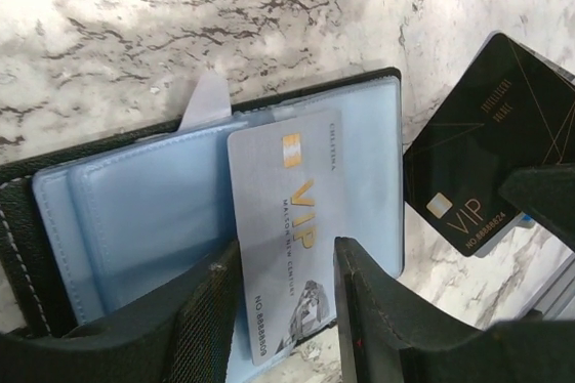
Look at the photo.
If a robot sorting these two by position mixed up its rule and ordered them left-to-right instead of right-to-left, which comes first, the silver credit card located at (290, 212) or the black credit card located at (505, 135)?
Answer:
The silver credit card.
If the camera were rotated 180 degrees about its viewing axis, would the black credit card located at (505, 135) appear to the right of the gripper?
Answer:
No.
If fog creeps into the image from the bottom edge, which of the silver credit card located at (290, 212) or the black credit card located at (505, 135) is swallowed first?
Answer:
The silver credit card.
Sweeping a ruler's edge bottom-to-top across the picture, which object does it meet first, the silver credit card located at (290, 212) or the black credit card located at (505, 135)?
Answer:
The silver credit card.
